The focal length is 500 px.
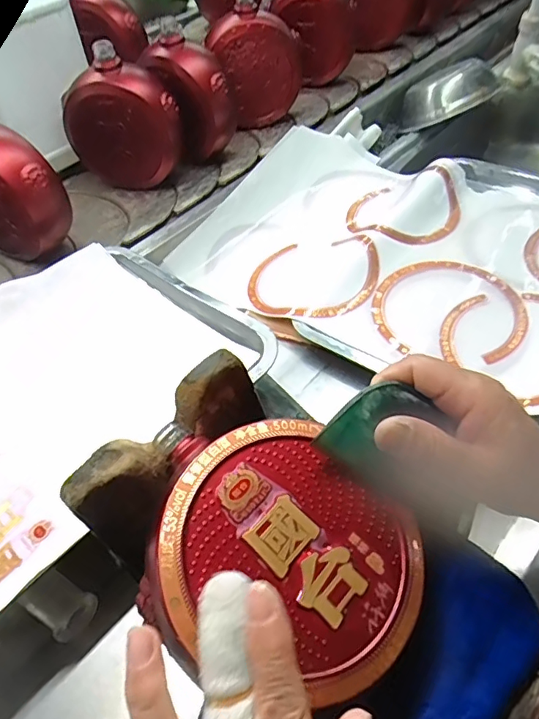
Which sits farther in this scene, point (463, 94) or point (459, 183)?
point (463, 94)

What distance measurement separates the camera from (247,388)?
0.31 m

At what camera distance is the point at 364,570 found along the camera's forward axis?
0.801ft

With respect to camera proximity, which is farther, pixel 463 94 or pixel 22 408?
pixel 463 94

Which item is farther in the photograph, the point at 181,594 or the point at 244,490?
the point at 244,490

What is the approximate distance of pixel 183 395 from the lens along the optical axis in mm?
294

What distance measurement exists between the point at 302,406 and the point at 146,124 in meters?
0.38

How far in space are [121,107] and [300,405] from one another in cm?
39.8

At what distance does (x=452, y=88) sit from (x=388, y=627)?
740 mm

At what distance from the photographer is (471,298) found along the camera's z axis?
0.49 metres

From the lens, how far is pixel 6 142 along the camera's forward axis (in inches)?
19.42

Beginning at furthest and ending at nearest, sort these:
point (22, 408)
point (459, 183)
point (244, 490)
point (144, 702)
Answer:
point (459, 183) → point (22, 408) → point (244, 490) → point (144, 702)

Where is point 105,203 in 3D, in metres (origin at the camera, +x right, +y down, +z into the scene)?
(-0.207, -0.197, 0.638)

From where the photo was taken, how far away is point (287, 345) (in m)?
0.49

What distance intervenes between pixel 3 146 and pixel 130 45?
405 millimetres

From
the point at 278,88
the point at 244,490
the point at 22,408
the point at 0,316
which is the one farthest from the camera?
the point at 278,88

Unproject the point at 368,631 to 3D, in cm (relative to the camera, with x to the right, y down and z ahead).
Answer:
(4.6, 12.5, 23.2)

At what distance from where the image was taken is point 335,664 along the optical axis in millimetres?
223

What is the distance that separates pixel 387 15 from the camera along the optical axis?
2.912 feet

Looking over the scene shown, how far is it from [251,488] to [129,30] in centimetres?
79.8

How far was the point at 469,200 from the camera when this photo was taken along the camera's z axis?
0.63m

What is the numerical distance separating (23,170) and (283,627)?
0.48 m

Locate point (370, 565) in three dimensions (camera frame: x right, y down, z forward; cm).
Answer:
(4.9, 10.0, 24.6)
